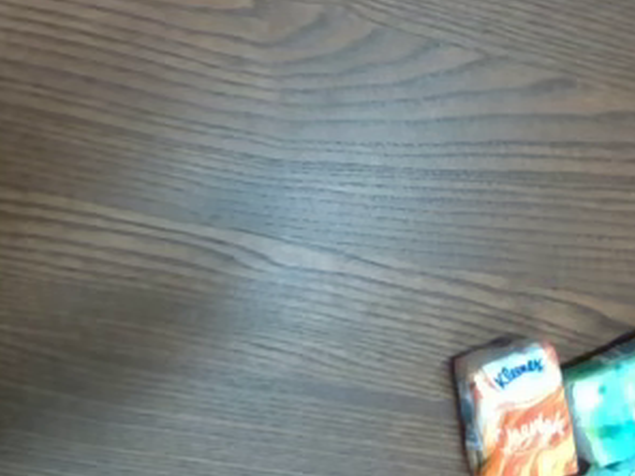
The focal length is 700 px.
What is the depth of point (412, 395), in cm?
38.3
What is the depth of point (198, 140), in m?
0.355
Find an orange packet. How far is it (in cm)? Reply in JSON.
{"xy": [513, 410], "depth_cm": 36.1}
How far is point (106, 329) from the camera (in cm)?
34.9
